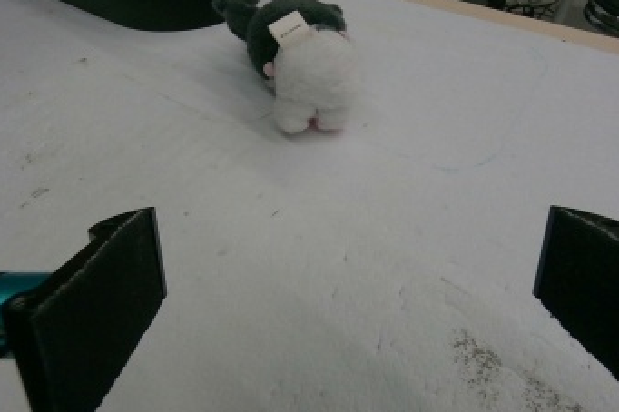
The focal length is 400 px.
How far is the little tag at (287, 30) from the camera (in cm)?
20.6
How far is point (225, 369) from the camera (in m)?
0.146
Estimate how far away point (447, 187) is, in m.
0.207
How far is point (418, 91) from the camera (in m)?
0.268
